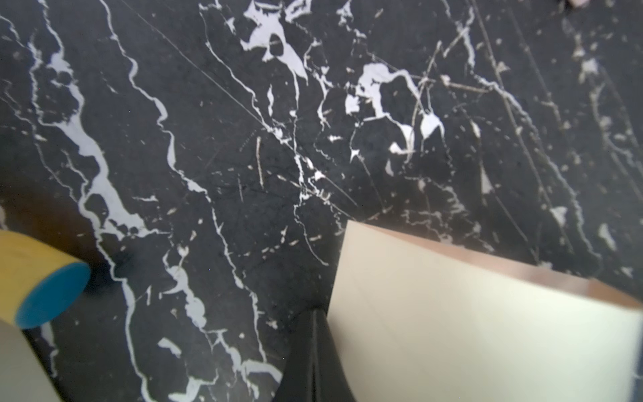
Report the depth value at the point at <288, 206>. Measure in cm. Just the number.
9.8
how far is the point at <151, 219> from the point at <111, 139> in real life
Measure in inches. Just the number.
1.5
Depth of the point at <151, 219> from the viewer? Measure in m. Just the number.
0.101
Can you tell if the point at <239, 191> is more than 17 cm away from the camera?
No.
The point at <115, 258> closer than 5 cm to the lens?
No.
